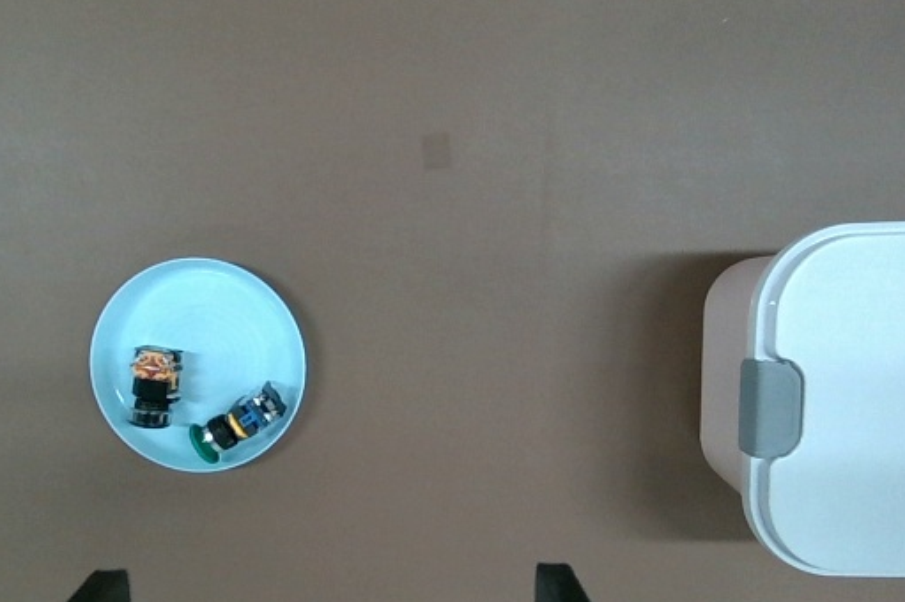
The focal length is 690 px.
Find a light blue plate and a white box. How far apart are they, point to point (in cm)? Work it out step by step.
Light blue plate: at (192, 301), depth ≈ 59.3 cm
White box: at (856, 422), depth ≈ 44.7 cm
Gap in the image plane ≈ 48.3 cm
Depth gap = 59.3 - 44.7 = 14.6 cm
Straight-line distance = √(gap in the image plane² + depth gap²) = √(48.3² + 14.6²) = 50.5 cm
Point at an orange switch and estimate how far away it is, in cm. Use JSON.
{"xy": [158, 388], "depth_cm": 57.5}
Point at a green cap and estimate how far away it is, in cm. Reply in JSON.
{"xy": [204, 445], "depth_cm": 58.3}
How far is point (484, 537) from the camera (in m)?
0.611
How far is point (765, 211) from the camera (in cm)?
58.2
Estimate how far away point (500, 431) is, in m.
0.602
